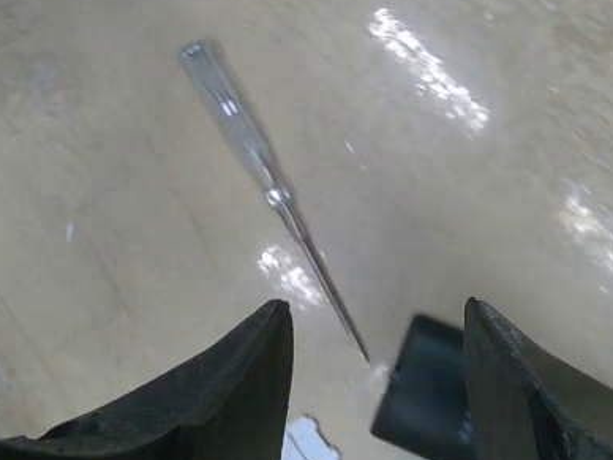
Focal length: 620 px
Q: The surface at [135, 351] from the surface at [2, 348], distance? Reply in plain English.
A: Roughly 6.4 centimeters.
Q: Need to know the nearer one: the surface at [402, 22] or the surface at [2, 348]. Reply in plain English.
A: the surface at [402, 22]
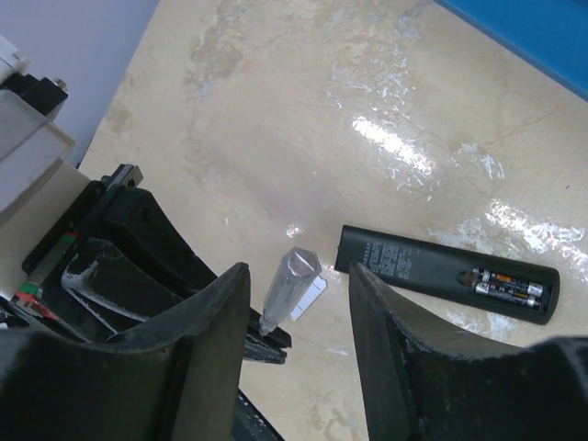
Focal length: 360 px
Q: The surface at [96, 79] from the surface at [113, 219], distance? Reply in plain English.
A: Roughly 48.5 centimeters.
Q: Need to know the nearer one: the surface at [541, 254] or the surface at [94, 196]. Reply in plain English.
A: the surface at [94, 196]
